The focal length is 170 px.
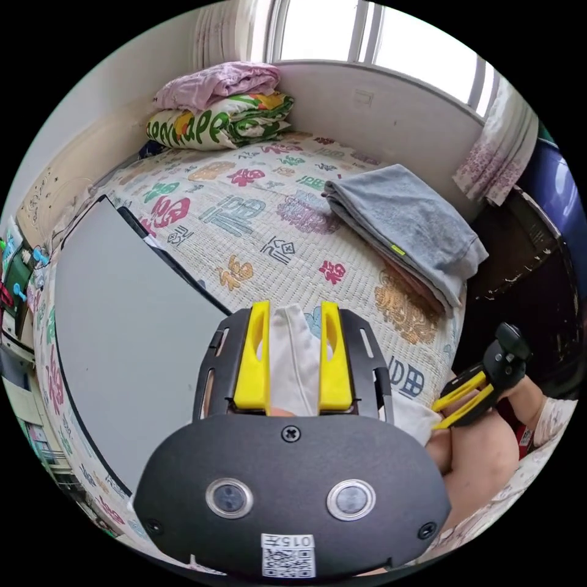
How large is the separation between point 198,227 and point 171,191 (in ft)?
1.25

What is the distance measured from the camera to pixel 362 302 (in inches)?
15.00

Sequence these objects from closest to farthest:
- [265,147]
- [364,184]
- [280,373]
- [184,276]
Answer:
[280,373] → [184,276] → [364,184] → [265,147]

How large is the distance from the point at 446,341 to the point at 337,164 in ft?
3.16

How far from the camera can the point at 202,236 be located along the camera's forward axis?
1.403 ft

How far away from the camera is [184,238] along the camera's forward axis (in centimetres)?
42.0

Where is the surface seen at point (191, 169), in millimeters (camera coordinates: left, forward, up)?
(574, 665, 713)

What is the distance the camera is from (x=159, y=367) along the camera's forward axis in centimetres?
25.8

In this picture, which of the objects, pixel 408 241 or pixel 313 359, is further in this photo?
pixel 408 241

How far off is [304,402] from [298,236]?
39.1 cm

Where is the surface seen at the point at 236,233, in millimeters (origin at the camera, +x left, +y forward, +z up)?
(169, 442, 186)

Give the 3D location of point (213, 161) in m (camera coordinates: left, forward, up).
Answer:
(0.469, 0.706, 0.773)

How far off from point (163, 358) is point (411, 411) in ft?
1.70

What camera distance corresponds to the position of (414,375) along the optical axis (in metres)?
0.31

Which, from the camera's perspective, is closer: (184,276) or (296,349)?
(296,349)

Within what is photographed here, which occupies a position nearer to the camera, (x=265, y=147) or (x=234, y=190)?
(x=234, y=190)

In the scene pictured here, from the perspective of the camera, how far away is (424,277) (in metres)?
0.36

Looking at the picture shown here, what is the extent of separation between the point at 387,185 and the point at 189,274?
656mm

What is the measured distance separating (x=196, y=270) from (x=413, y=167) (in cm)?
136.2

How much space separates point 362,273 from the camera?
0.41 metres

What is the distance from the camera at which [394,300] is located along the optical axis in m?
0.39

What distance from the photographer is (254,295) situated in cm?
36.3

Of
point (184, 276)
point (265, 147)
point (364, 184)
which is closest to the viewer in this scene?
point (184, 276)
